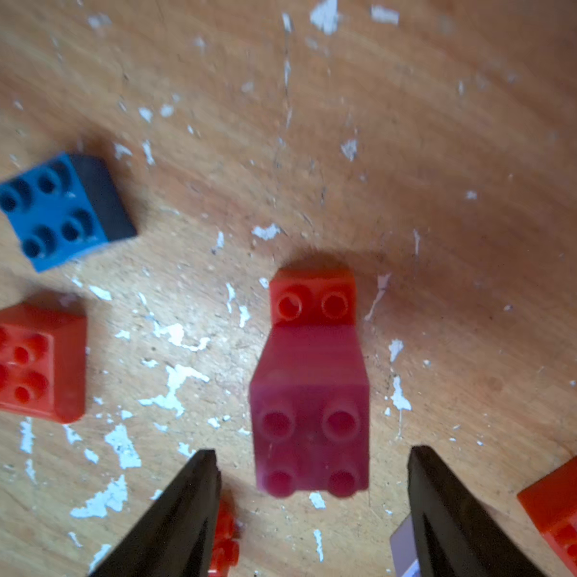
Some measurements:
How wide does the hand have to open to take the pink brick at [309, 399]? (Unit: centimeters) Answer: Roughly 3.0 centimeters
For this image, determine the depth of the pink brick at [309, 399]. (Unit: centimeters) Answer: Roughly 8.2 centimeters
